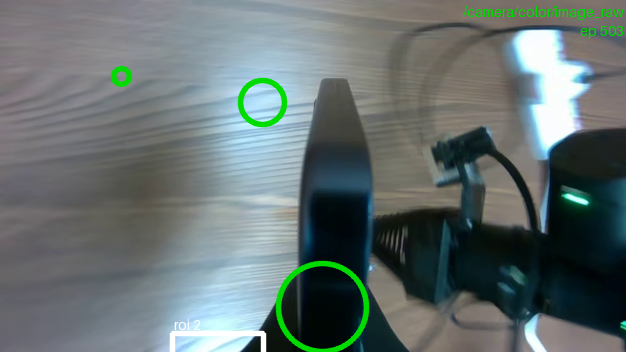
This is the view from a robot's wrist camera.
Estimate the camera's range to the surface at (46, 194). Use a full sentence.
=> The distance between the lens and the surface at (46, 194) is 293 millimetres.
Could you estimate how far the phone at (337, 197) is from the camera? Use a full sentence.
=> The z-distance from the camera to the phone at (337, 197) is 52 millimetres.
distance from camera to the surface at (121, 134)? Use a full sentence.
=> The range from the camera to the surface at (121, 134) is 309 millimetres.
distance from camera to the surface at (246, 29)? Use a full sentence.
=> In this image, the depth of the surface at (246, 29) is roughly 337 millimetres.
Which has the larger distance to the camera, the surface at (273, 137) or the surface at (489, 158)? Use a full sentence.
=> Between the surface at (273, 137) and the surface at (489, 158), the greater distance from the camera belongs to the surface at (489, 158).
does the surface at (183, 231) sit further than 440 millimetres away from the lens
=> no
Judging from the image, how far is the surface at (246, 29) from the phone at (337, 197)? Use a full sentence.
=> The distance of the surface at (246, 29) from the phone at (337, 197) is about 336 millimetres.
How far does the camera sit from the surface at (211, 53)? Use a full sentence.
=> The surface at (211, 53) sits 328 millimetres from the camera.
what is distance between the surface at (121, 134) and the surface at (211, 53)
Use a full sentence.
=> As the crow flies, the surface at (121, 134) to the surface at (211, 53) is 121 millimetres.
